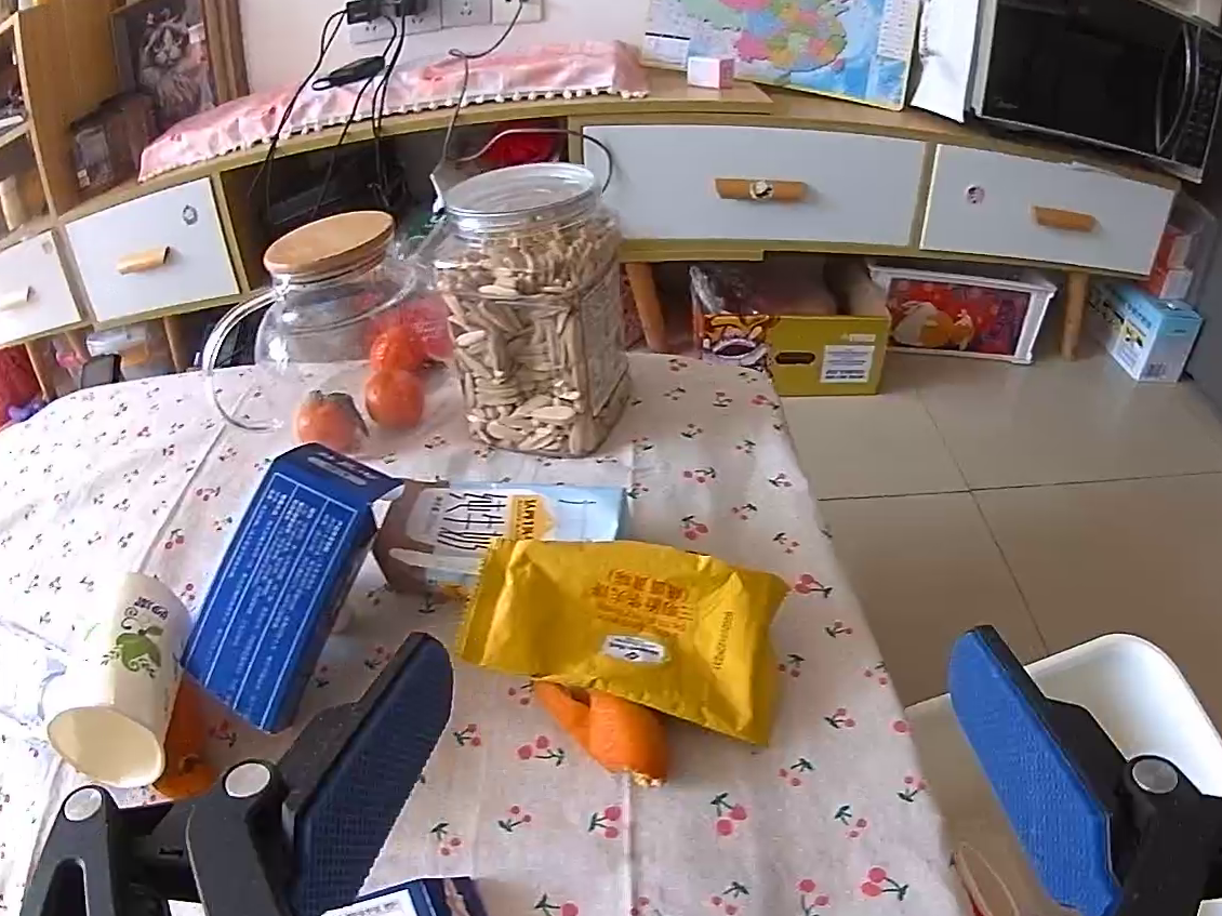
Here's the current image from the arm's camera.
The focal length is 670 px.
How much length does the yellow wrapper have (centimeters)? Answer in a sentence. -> From one end to the other, the yellow wrapper is roughly 12.4 centimetres.
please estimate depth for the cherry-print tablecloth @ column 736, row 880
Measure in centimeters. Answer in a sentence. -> The cherry-print tablecloth appears at a camera distance of 20.5 centimetres.
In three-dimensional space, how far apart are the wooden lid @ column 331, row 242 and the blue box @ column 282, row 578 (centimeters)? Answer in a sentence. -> The real-world distance between the wooden lid and the blue box is approximately 20.1 centimetres.
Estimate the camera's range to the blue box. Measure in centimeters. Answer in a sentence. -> Measured from the camera, the blue box is 23.1 centimetres away.
